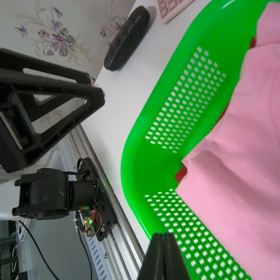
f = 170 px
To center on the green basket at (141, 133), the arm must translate left.
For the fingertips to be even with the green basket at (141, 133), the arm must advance 140 millimetres.
